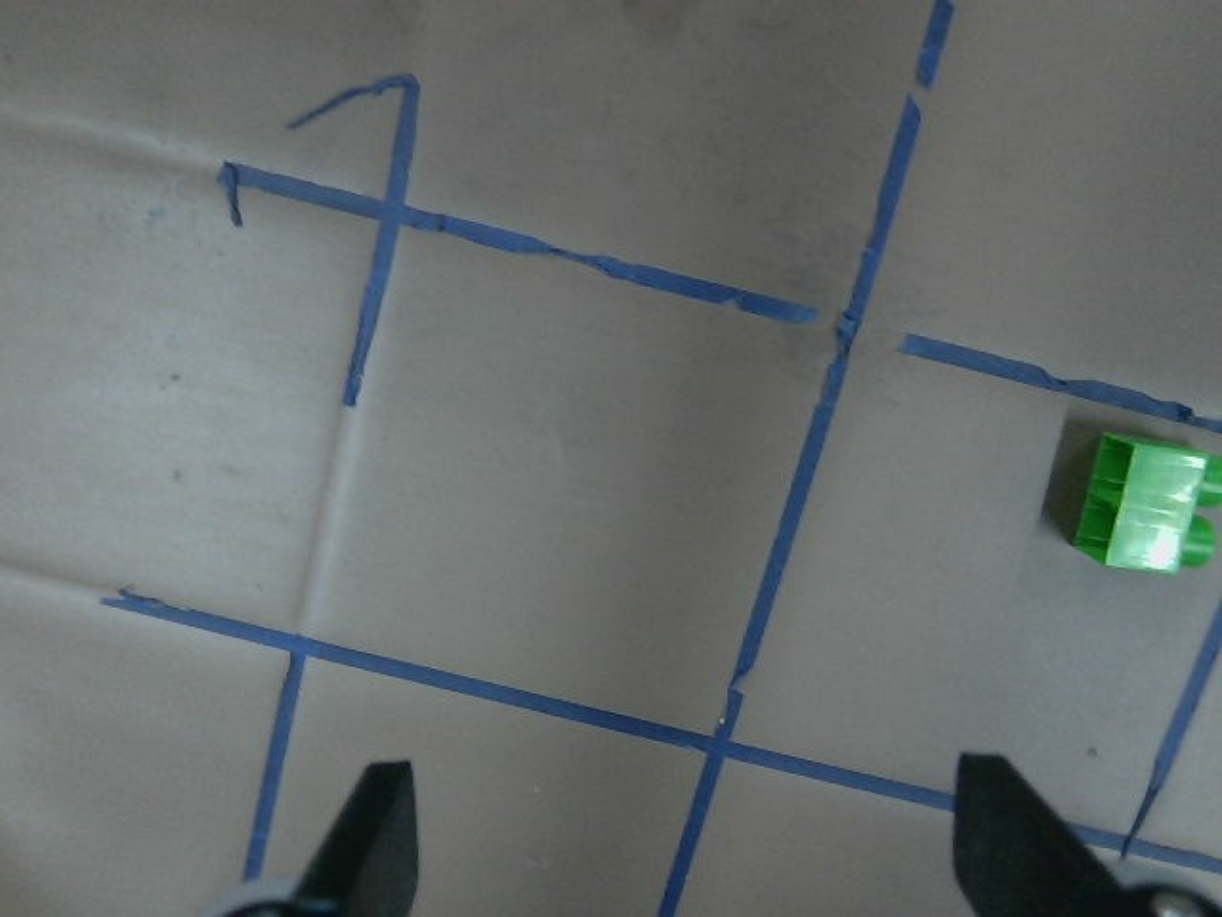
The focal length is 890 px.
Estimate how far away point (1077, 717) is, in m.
0.491
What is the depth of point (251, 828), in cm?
52.0
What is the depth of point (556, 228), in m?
0.448
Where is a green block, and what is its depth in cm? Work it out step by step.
Location: (1138, 524)
Endpoints: (1140, 569), (1162, 443)
Apparent span = √((1162 - 1140)² + (569 - 443)²) = 128 px
Real span ≈ 6.4 cm
Distance from the camera = focal length · real span / apparent span = 890 · 6.4 / 128 = 44.5 cm
